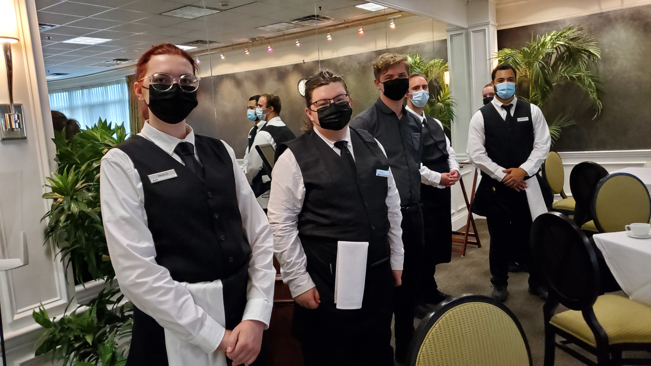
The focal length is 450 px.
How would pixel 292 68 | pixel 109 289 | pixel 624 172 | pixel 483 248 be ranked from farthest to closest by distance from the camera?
pixel 483 248 > pixel 292 68 > pixel 624 172 > pixel 109 289

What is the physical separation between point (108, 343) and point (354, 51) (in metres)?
3.76

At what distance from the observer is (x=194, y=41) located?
129 inches

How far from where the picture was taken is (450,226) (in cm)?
346

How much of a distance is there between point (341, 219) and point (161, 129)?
825mm

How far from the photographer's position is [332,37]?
450 cm

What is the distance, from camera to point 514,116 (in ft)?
11.6

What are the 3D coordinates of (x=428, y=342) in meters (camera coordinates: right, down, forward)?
(0.25, 0.39, 1.11)

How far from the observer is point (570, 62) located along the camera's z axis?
614 cm

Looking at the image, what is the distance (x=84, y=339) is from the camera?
202 centimetres

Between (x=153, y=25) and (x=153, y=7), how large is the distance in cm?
12

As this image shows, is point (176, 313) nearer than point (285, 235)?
Yes

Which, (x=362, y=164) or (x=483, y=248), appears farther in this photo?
(x=483, y=248)

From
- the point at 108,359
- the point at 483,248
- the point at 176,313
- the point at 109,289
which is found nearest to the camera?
the point at 176,313

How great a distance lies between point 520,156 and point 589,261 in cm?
174

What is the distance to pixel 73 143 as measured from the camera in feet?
7.17

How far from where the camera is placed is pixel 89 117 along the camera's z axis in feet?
8.14

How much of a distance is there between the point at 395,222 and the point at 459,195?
4.32m

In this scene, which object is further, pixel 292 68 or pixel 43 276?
pixel 292 68

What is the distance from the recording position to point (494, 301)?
1220 mm

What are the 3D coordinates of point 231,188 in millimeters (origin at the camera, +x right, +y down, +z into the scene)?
(-301, 17, 1447)

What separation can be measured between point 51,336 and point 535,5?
6879 mm

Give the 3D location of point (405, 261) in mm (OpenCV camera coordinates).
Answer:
(465, 455, 2633)
